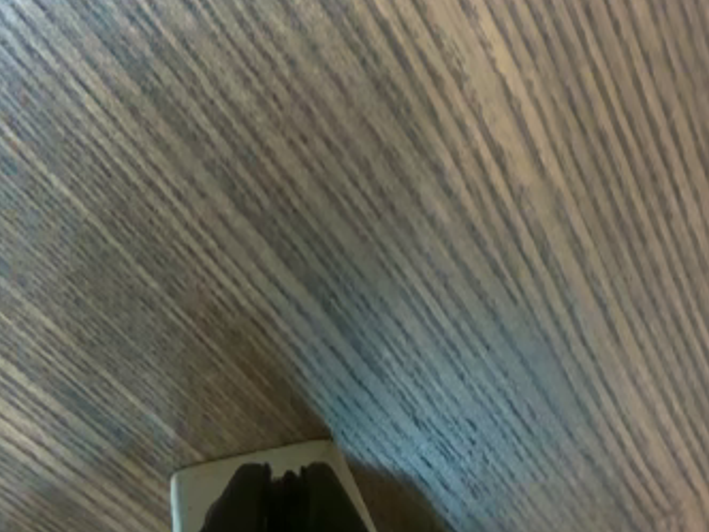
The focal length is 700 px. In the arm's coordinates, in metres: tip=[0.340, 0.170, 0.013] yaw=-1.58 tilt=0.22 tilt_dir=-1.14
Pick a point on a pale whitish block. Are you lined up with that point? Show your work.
Pale whitish block: pixel (201, 479)
Where the gripper would land: (257, 400)
Offset right in the image ≈ -0.010 m
Offset up in the image ≈ -0.012 m
Image right, in the arm's axes = (cos(yaw), sin(yaw)) = (cos(-1.58), sin(-1.58)) = (-0.009, -1.000)
Image up, in the arm's axes = (-sin(yaw), cos(yaw)) = (1.000, -0.009)
Move = offset right * image right + offset up * image up = -0.010 * (-0.009, -1.000) + (-0.012) * (1.000, -0.009) = (-0.012, 0.010) m
New position = tip + move = (0.340, 0.170) + (-0.012, 0.010) = (0.328, 0.180) m
Distance to move = sqrt((-0.012)^2 + 0.010^2) = 0.016 m
Lined up (within 0.02 m)? 0.016 < 0.02, so yes
